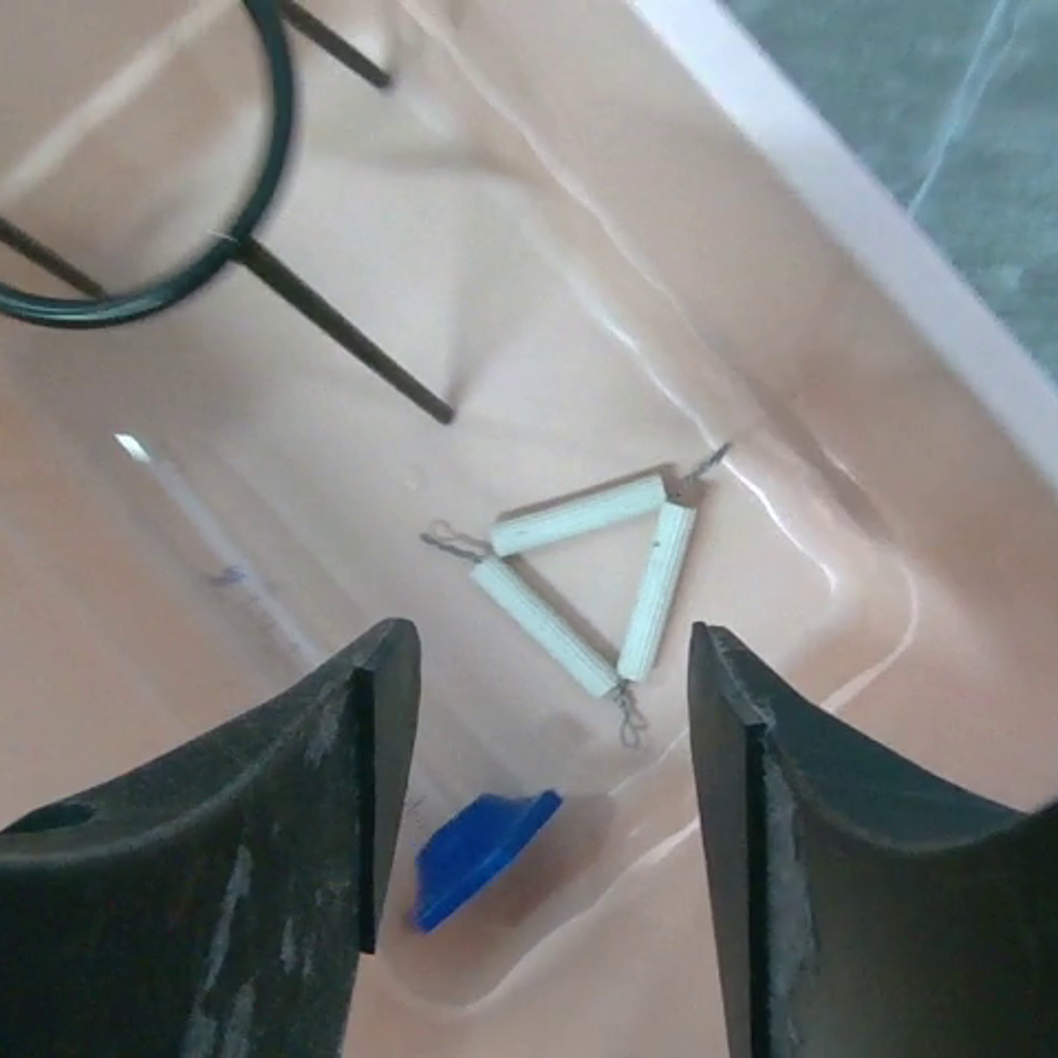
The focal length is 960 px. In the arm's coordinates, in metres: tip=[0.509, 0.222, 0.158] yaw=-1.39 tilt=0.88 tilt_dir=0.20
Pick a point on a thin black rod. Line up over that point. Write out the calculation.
Thin black rod: at (258, 258)
Where the gripper would land: (586, 589)
Gap right in the picture ≈ -0.058 m
Gap up in the picture ≈ 0.071 m
Picture right, in the arm's axes = (cos(yaw), sin(yaw)) = (cos(-1.39), sin(-1.39)) = (0.180, -0.984)
Picture up, in the arm's axes = (-sin(yaw), cos(yaw)) = (0.984, 0.180)
Move = gap right · picture right + gap up · picture up = -0.058 · (0.180, -0.984) + 0.071 · (0.984, 0.180) = (0.059, 0.070) m
New position = tip + move = (0.509, 0.222) + (0.059, 0.070) = (0.568, 0.292) m
Length of the move = √(0.059² + 0.070²) = 0.092 m
Already lined up (within 0.02 m)? 0.092 ≥ 0.02, so no
